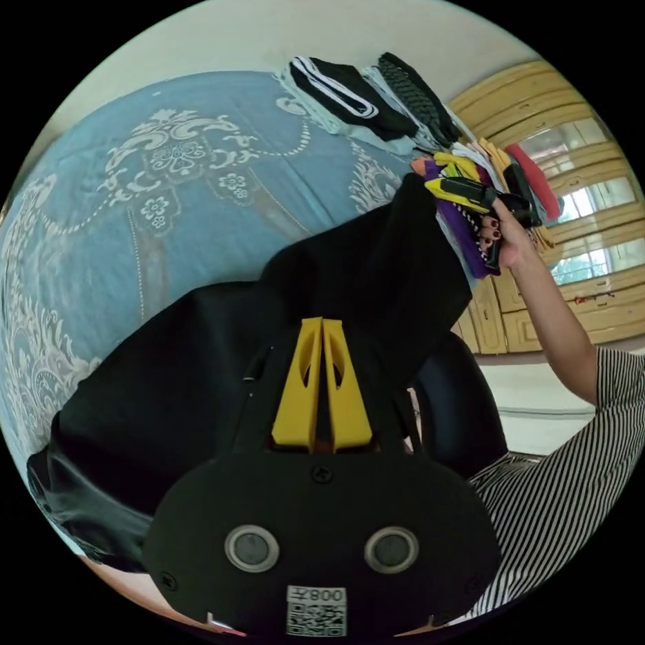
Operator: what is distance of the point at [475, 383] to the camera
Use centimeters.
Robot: about 43.6 centimeters
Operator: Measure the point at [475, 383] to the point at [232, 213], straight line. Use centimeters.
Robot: about 71.4 centimeters
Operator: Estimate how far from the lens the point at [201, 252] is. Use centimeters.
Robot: about 26.3 centimeters
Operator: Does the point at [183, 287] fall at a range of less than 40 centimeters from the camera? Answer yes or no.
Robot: yes
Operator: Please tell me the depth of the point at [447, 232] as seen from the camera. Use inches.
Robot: about 24.6 inches
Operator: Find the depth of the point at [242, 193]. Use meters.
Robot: about 0.303 meters
